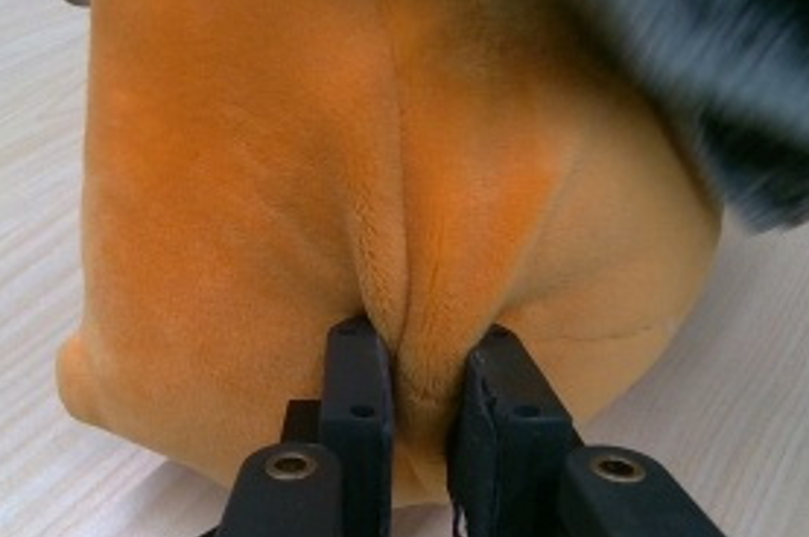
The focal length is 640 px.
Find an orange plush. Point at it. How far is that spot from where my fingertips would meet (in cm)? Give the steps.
Where the fingertips would meet: at (416, 380), depth ≈ 11.4 cm
Orange plush: at (378, 153), depth ≈ 8.8 cm
Forward = object depth − fingertip depth = 8.8 − 11.4 = -2.6 cm
Right of the fingertips ≈ -0.7 cm
Down from the fingertips ≈ -3.3 cm
Straight-line distance = √(forward² + right² + down²) = √((-2.6)² + (-0.7)² + (-3.3)²) = 4.3 cm
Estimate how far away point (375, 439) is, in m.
0.076
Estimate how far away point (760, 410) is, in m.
0.176
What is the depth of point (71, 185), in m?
0.239
